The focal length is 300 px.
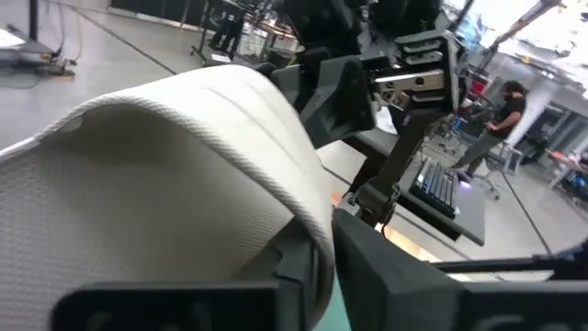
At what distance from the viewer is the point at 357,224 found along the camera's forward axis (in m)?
0.089

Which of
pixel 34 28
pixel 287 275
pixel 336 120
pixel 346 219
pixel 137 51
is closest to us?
pixel 287 275

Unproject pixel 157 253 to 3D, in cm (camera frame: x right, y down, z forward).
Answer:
(-6.3, 3.8, 13.4)

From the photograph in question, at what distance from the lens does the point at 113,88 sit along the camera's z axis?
2656 millimetres

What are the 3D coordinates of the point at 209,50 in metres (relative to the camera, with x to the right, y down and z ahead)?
(-1.359, -1.834, 4.594)

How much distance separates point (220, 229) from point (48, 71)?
319.3cm

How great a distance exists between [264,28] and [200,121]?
15.748 ft

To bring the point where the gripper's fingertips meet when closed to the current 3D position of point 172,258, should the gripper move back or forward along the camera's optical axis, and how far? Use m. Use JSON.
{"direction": "forward", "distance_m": 0.026}

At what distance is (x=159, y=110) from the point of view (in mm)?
84

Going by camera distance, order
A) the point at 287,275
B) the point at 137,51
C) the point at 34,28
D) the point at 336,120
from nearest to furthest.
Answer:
the point at 287,275 → the point at 336,120 → the point at 34,28 → the point at 137,51

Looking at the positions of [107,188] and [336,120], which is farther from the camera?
[336,120]

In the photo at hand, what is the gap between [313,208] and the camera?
0.296 feet

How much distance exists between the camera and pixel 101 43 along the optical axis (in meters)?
3.415

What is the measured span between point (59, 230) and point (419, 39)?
0.680 ft

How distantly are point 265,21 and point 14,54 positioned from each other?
299.2cm

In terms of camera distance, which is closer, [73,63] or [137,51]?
[73,63]

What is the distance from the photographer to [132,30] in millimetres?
4271

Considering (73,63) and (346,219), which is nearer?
(346,219)

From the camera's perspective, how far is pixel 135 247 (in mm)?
130

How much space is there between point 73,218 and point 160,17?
5.910 metres

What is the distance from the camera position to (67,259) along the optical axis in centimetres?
11.4

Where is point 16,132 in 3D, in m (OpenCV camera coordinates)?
(-1.664, -0.211, 1.747)

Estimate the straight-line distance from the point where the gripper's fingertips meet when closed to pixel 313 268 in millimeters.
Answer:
28

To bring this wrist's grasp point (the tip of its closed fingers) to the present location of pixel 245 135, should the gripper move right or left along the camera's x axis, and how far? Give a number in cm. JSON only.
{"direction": "left", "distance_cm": 2.6}

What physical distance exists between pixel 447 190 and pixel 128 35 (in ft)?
14.778

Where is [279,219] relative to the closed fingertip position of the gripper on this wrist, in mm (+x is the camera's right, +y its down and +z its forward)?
(-18, 6, 38)

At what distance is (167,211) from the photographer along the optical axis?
0.453ft
